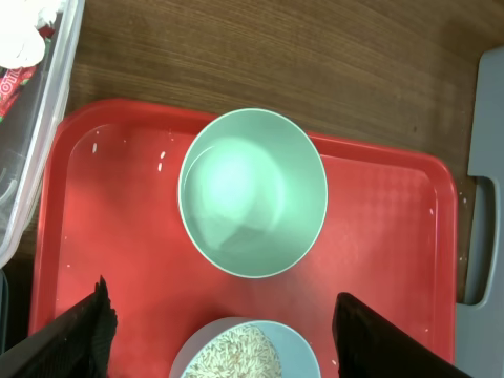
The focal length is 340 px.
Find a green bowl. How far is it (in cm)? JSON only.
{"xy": [252, 176], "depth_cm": 29.3}
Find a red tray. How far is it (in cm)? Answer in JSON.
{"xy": [112, 236], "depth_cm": 24.7}
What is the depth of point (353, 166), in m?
0.337
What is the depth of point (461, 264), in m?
0.398
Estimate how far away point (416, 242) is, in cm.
36.9
